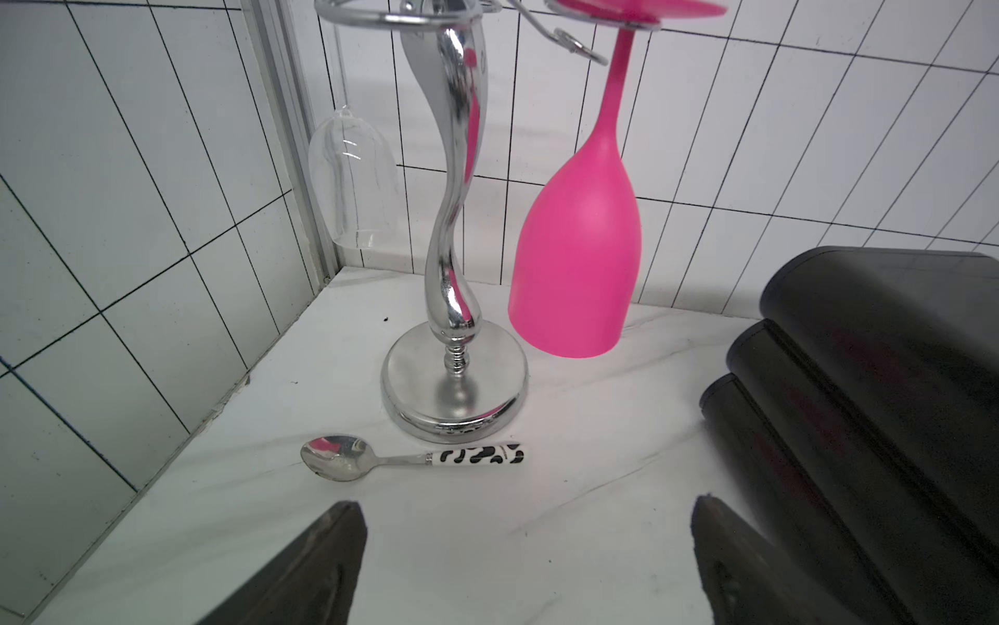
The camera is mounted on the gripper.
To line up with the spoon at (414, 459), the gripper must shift left.
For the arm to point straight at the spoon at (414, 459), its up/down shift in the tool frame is 14.8 centimetres down.
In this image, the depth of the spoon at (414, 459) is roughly 29.6 centimetres.
